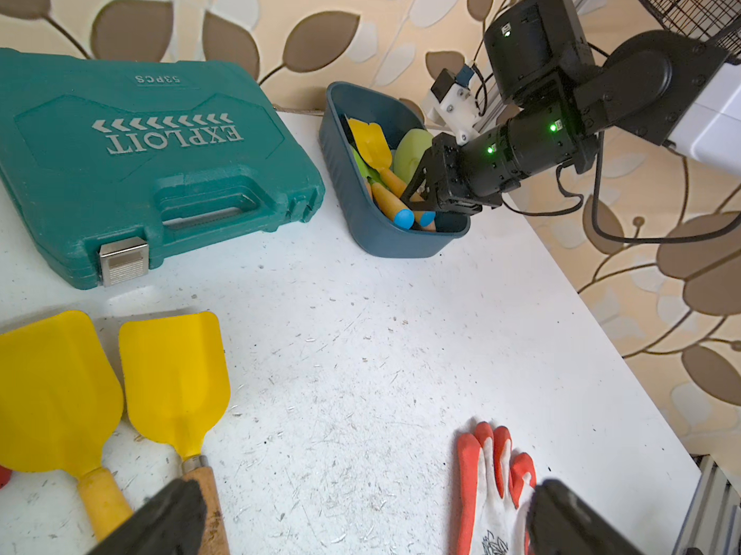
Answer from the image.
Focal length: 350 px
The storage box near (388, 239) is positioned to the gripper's right.
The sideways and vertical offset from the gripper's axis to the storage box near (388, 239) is 0.026 m right and 0.041 m down.
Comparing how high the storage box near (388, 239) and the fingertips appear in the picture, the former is higher.
